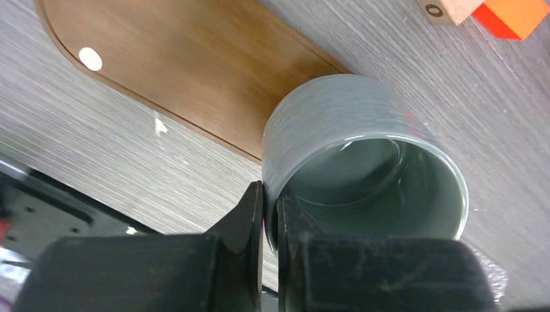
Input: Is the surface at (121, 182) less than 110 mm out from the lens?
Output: No.
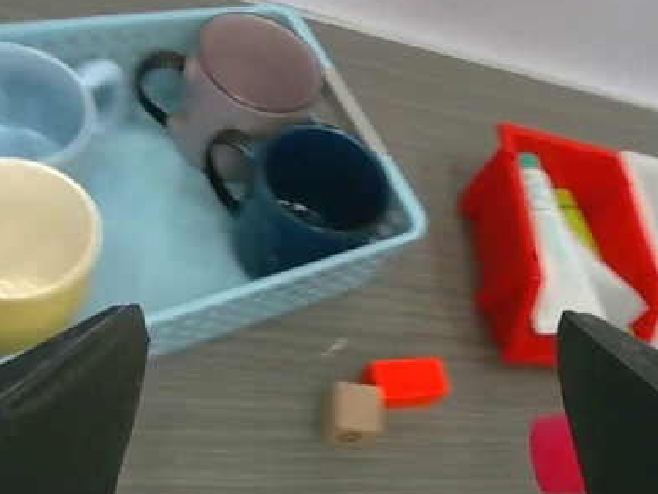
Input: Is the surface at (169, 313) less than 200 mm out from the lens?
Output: No.
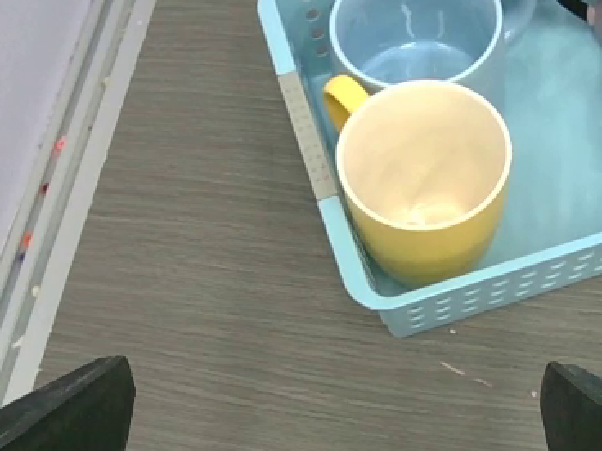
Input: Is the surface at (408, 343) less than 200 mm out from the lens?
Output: No.
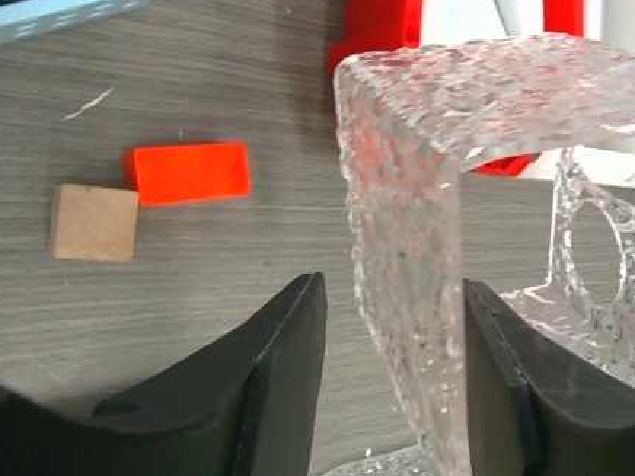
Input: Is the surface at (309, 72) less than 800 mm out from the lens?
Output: Yes.
